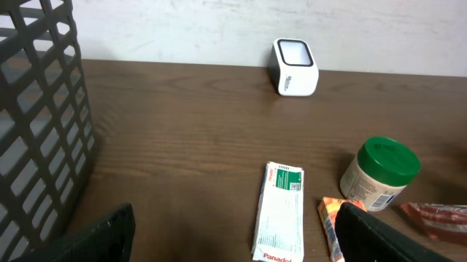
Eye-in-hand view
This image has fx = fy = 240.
Relative to my gripper, is the white Panadol box @ (278,242) on the left or the right?
right
What's the left-right separation from the fingertips to the barcode @ (383,197)? No need to be exact. Don't use digits.
seven inches to the right
Give me the depth of the white Panadol box @ (278,242). No need to be exact. Don't use digits.
ten inches
How far off is the barcode @ (383,197) from whoever took this picture? No need to be exact. Don't use digits.
eleven inches
